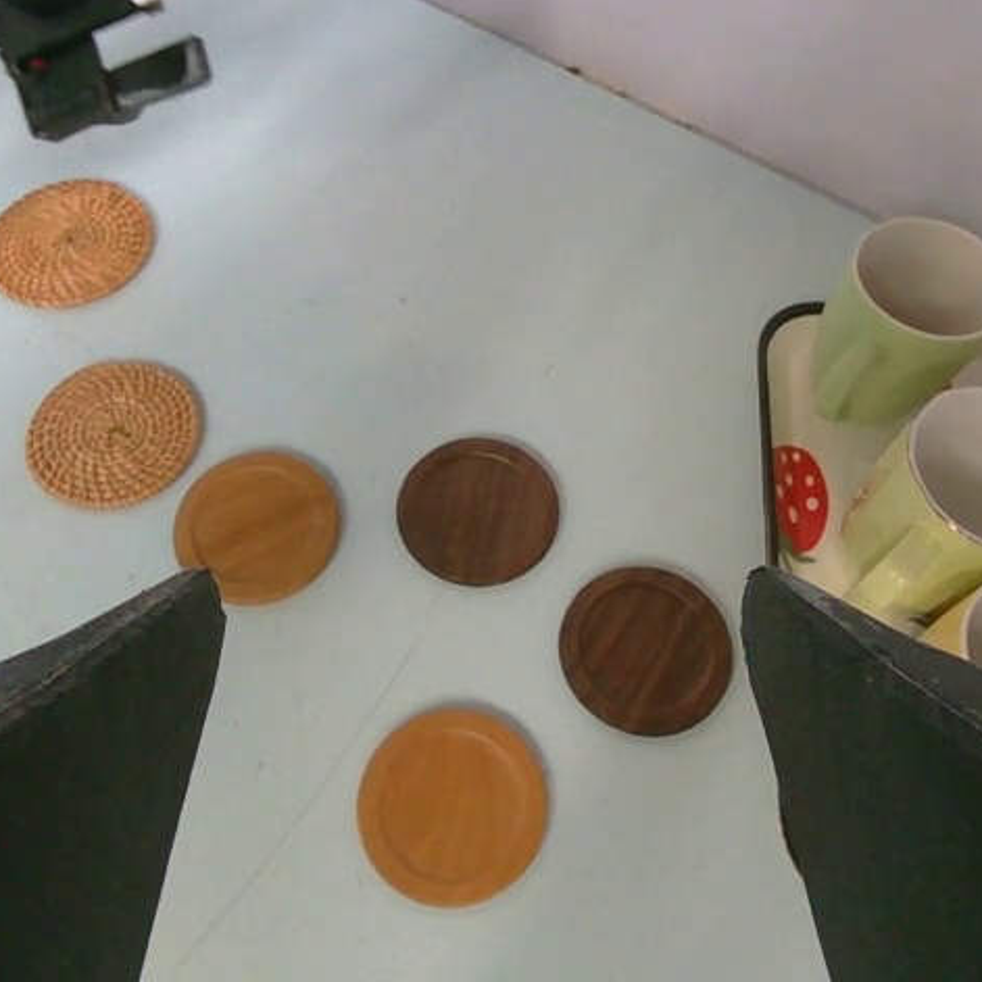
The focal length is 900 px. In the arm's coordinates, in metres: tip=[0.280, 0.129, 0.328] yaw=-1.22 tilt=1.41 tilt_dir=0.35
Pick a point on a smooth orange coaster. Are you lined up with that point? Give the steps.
Smooth orange coaster: pixel (453, 805)
Spot straight below the gripper: (467, 855)
Gap right in the image ~ -0.007 m
Gap up in the image ~ 0.022 m
Image right, in the arm's axes = (cos(yaw), sin(yaw)) = (cos(-1.22), sin(-1.22)) = (0.344, -0.939)
Image up, in the arm's axes = (-sin(yaw), cos(yaw)) = (0.939, 0.344)
Move = gap right * image right + gap up * image up = -0.007 * (0.344, -0.939) + 0.022 * (0.939, 0.344) = (0.018, 0.014) m
Goal = tip + move = (0.280, 0.129) + (0.018, 0.014) = (0.298, 0.143) m
Distance to move = sqrt(0.018**2 + 0.014**2) = 0.023 m
Lined up (within 0.02 m)? 0.023 >= 0.02, so no
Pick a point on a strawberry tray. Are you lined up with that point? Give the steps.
Strawberry tray: pixel (782, 399)
Spot straight below the gripper: (467, 855)
Gap right in the image ~ 0.186 m
Gap up in the image ~ 0.255 m
Image right, in the arm's axes = (cos(yaw), sin(yaw)) = (cos(-1.22), sin(-1.22)) = (0.344, -0.939)
Image up, in the arm's axes = (-sin(yaw), cos(yaw)) = (0.939, 0.344)
Move = gap right * image right + gap up * image up = 0.186 * (0.344, -0.939) + 0.255 * (0.939, 0.344) = (0.303, -0.087) m
Goal = tip + move = (0.280, 0.129) + (0.303, -0.087) = (0.583, 0.042) m
Distance to move = sqrt(0.303**2 + (-0.087)**2) = 0.315 m
Lined up (within 0.02 m)? 0.315 >= 0.02, so no
